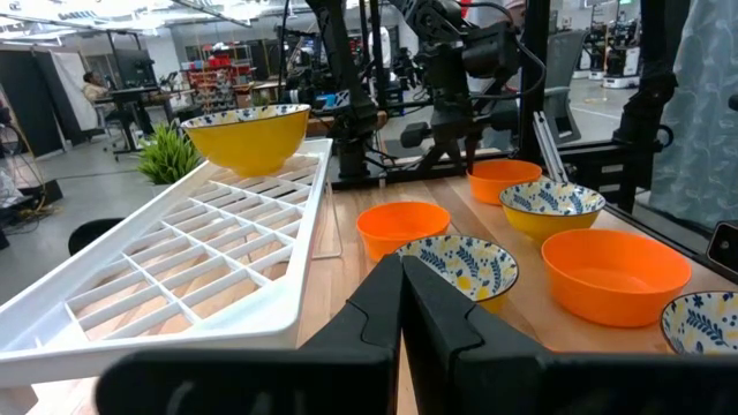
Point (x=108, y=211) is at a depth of 135.2 in.
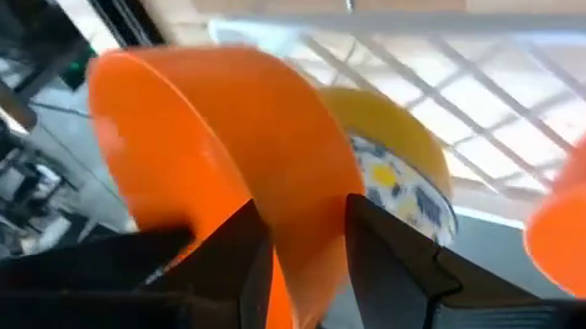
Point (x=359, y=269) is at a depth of 3.7 in.
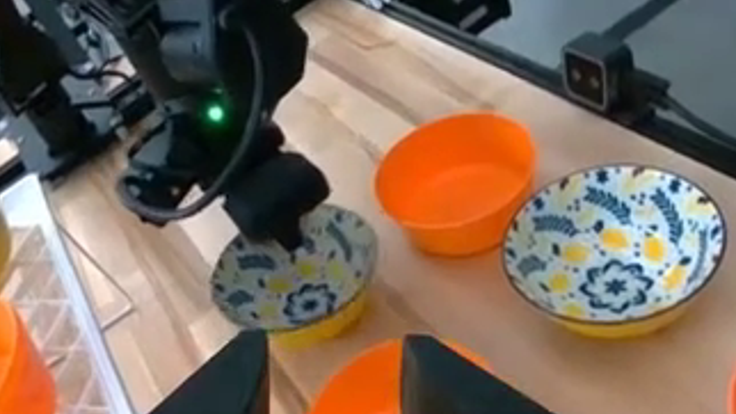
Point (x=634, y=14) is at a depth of 83.2 in.
